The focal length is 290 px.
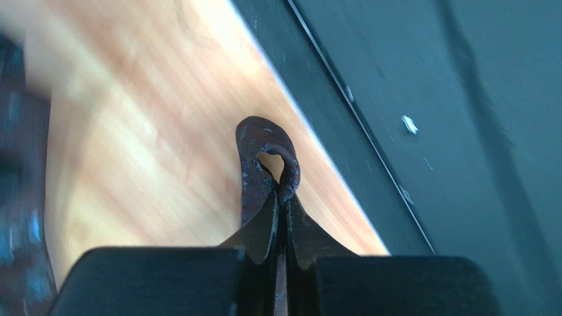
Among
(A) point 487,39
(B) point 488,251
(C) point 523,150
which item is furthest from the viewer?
(B) point 488,251

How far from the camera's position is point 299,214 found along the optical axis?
10.6 centimetres

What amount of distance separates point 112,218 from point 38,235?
1.91 inches

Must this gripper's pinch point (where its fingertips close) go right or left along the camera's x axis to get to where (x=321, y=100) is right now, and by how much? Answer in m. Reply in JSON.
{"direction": "right", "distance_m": 0.021}

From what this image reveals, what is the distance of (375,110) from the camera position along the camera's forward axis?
0.521ft

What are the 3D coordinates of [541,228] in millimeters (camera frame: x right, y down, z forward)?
(173, 46, 190)

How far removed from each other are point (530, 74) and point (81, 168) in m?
0.261

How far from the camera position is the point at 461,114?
0.159 m

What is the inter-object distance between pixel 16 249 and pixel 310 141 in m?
0.197

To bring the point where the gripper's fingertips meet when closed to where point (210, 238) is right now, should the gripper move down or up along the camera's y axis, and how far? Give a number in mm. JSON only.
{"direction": "down", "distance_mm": 34}

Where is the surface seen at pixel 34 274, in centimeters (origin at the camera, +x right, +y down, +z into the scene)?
(-16.9, 7.7, 19.0)

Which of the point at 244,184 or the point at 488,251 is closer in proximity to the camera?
the point at 244,184

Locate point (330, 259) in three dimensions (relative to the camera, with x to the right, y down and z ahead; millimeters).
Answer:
(5, 12, 33)

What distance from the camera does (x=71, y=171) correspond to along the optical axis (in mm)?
174

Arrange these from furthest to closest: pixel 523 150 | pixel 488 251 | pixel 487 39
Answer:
pixel 488 251
pixel 523 150
pixel 487 39

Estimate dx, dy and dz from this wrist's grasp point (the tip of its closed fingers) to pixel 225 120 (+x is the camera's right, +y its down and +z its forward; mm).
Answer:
(-33, -42, 14)

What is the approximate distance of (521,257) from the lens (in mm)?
200

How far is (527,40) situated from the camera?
0.470 ft

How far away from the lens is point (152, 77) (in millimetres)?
153

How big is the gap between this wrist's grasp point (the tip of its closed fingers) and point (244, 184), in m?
0.026

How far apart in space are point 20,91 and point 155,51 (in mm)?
78

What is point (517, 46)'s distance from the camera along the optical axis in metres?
0.144

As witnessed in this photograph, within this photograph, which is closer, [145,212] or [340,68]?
[340,68]

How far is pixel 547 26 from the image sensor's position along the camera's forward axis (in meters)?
0.141

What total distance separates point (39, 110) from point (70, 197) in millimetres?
56

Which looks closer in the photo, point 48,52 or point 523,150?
point 48,52
